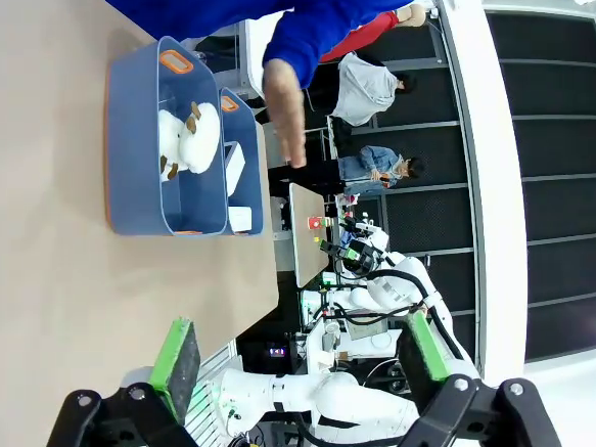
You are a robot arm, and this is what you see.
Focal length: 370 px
[request] i need the depth for the spot at (387, 384)
(Unit: centimeters) No need to be exact. Just the number.
[reply] 191
[request] Tell me if the spot at (467, 319) is beyond 520cm from the camera.
[reply] No.
[request] The spot at (35, 409) further away than the spot at (413, 368)?
[reply] Yes.
[request] Depth check: which is nearer the camera, the spot at (490, 275) or the spot at (115, 165)?
[reply] spot at (115, 165)
[request] Find out if the spot at (337, 113) is farther than 770cm from the camera
[reply] No.
[request] need distance the spot at (115, 165) to the spot at (413, 368)
(Unit: centimeters) No need to be exact. Just the number.
[reply] 44
[request] What's the as-the-crow-flies distance from the spot at (337, 113) to the spot at (35, 409)? (Unit: centimeters) No need to be exact. Just the number.
[reply] 334
[request] I want to know how far the spot at (387, 384) is from the spot at (490, 275). (Unit: centimeters) No need to be exact. Just the number.
[reply] 276
